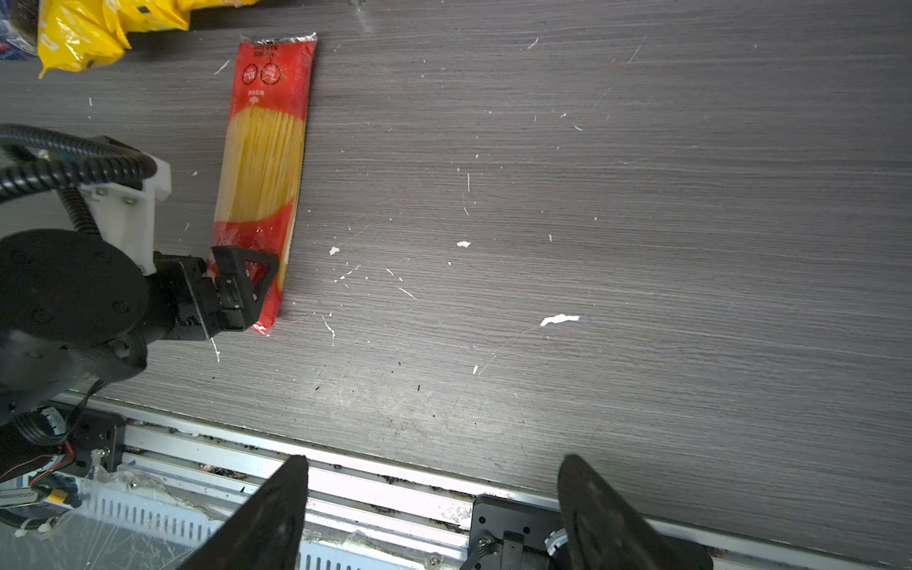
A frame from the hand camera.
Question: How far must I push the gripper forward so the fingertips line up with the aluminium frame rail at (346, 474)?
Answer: About 6.1 inches.

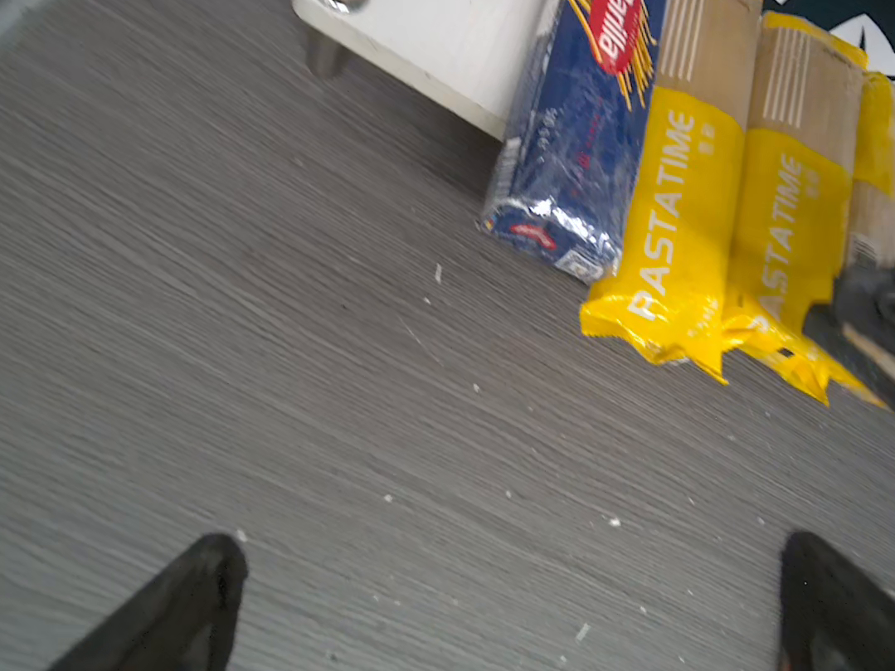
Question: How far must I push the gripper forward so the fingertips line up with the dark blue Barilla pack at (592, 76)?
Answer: About 9.5 inches.

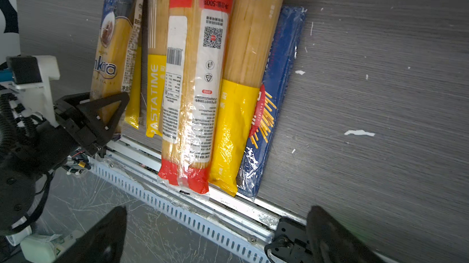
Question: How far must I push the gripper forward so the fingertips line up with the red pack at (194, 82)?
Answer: About 6.9 inches.

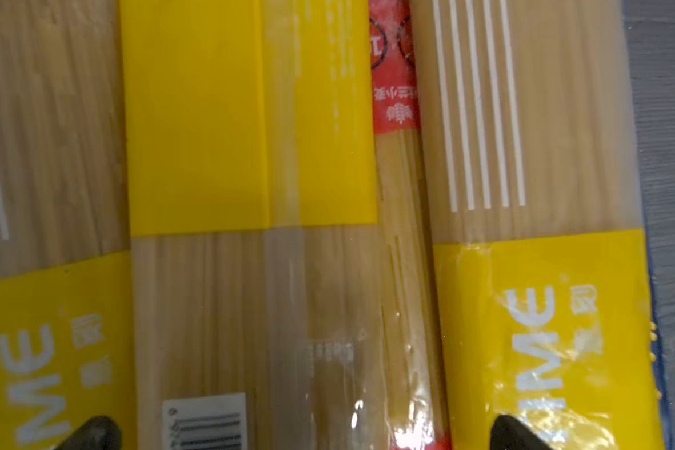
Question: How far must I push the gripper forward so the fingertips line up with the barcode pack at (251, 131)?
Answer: About 2.0 inches.

